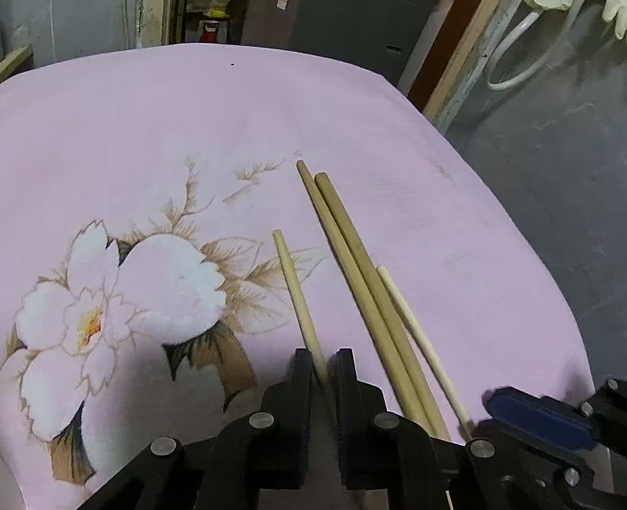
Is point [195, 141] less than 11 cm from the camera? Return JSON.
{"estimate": false}

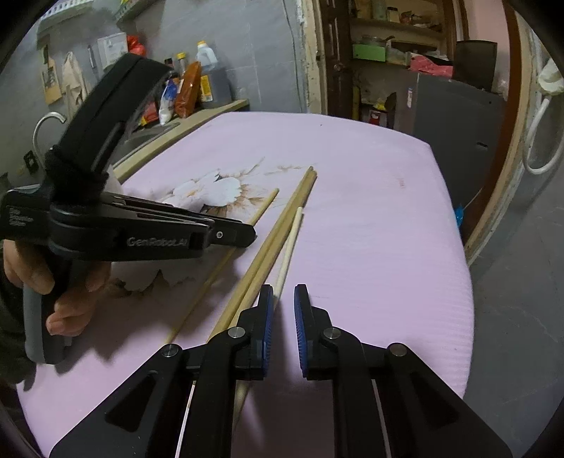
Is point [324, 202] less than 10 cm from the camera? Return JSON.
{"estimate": false}

